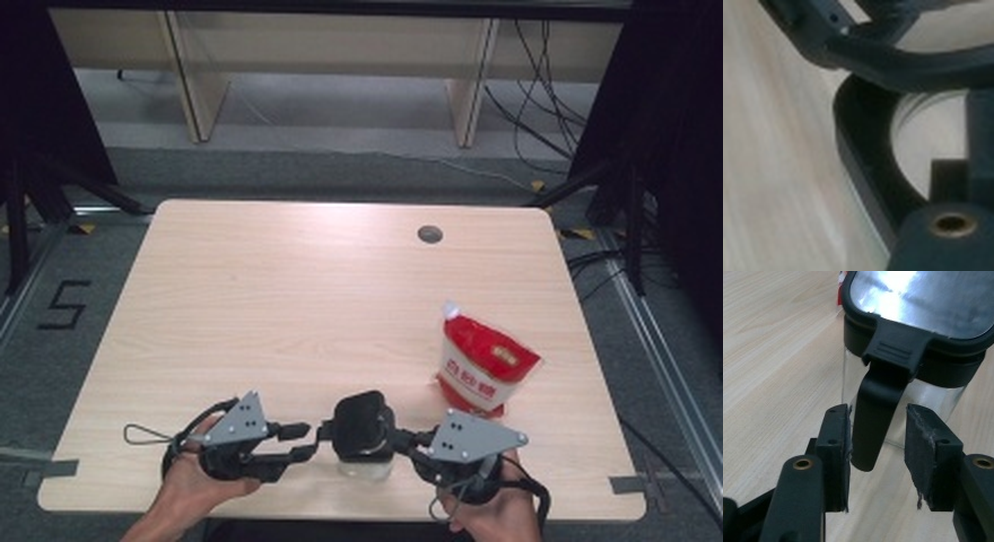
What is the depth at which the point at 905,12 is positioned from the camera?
0.624 feet

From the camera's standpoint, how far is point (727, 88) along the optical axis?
275mm

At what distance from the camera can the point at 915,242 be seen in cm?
6.8

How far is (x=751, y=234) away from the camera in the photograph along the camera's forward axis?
0.228 meters

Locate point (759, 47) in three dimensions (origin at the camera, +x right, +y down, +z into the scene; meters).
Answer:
(-0.045, -0.042, 0.292)

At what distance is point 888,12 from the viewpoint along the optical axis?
0.662 feet

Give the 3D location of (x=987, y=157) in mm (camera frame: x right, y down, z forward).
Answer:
(18, 3, 81)

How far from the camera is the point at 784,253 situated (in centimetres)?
22.2

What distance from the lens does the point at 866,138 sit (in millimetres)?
160

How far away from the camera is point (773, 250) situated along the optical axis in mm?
223

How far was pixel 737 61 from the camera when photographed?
28.7cm
